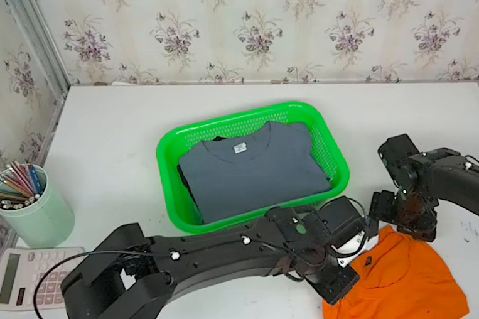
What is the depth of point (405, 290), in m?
0.872
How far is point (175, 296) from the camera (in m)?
0.478
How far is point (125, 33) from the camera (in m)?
1.157
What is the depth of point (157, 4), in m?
1.096
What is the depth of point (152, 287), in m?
0.443
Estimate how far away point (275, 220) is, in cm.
60.4
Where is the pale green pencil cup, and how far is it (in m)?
(24, 194), 0.892 m
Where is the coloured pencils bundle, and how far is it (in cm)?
(20, 185), 88.3 cm
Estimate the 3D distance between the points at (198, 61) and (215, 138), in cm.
27.0
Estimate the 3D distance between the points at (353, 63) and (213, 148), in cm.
46.1
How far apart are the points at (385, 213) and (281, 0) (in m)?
0.549
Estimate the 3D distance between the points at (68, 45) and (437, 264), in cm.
101.6
